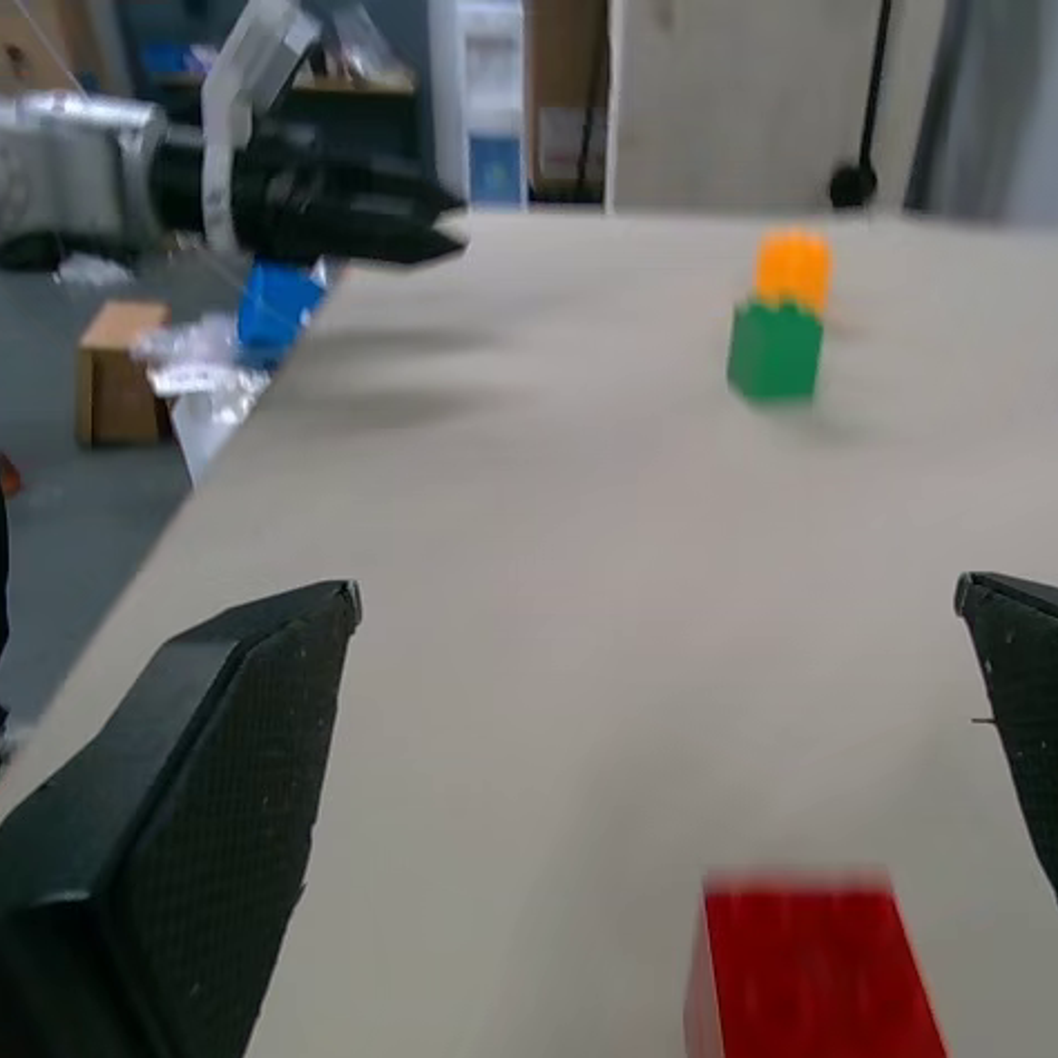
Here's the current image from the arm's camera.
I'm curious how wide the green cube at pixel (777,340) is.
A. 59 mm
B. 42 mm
B. 42 mm

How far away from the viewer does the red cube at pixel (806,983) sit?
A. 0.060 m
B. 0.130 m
B. 0.130 m

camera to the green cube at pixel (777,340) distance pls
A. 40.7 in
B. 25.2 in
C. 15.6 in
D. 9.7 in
C. 15.6 in

